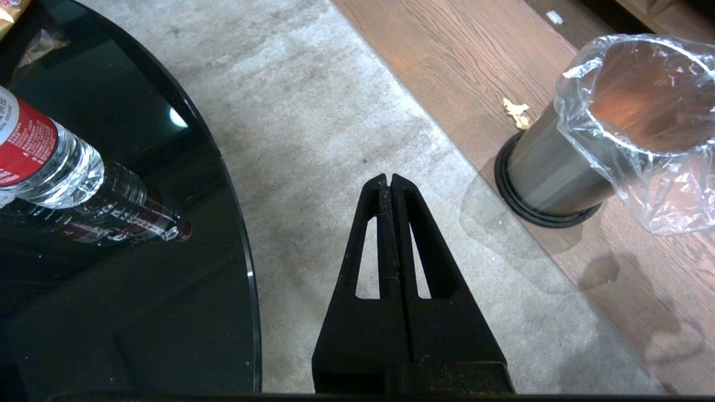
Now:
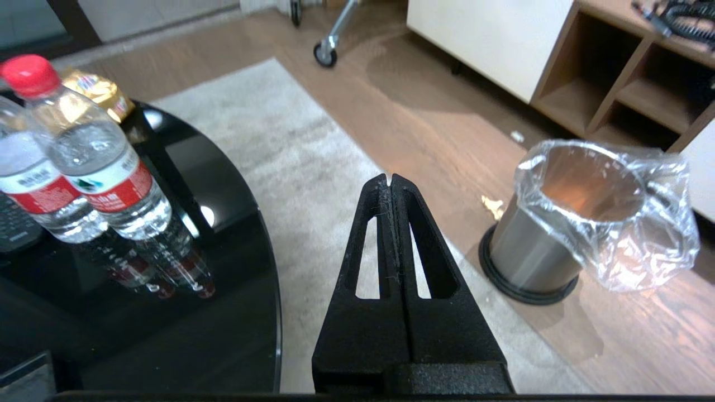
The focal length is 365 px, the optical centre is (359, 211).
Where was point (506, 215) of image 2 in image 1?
[534, 129]
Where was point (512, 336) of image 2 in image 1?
[523, 261]
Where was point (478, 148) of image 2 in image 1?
[504, 34]
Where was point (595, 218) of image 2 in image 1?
[648, 139]
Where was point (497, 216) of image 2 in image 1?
[520, 124]
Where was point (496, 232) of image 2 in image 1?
[519, 146]
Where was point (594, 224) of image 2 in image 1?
[652, 156]
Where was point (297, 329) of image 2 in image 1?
[293, 255]
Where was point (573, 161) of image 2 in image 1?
[634, 62]
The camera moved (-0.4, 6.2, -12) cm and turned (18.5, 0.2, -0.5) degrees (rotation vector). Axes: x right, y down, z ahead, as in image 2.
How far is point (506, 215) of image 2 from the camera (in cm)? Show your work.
Same point in image 1: (534, 129)
Lens distortion: small
Corrected for the turn = (534, 129) rotated by (-18.5, -0.2, 0.5) degrees = (529, 250)
Shift in y = 250 − 215 = 35 px
Pixels from centre = 250 − 211 = 39 px
Depth = (focal length × move down − pixels from centre × move ahead) ÷ shift = (365 × 6.2 − 39 × (-12)) ÷ 35 = (2263 − (-468)) ÷ 35 = 2731 ÷ 35 = 78.0 cm
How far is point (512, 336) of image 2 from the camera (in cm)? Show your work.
Same point in image 1: (523, 261)
Lens distortion: small
Corrected for the turn = (523, 261) rotated by (-18.5, -0.2, 0.5) degrees = (538, 393)
Shift in y = 393 − 336 = 57 px
Pixels from centre = 393 − 211 = 182 px
Depth = (focal length × move down − pixels from centre × move ahead) ÷ shift = (365 × 6.2 − 182 × (-12)) ÷ 57 = (2263 − (-2184)) ÷ 57 = 4447 ÷ 57 = 78.0 cm
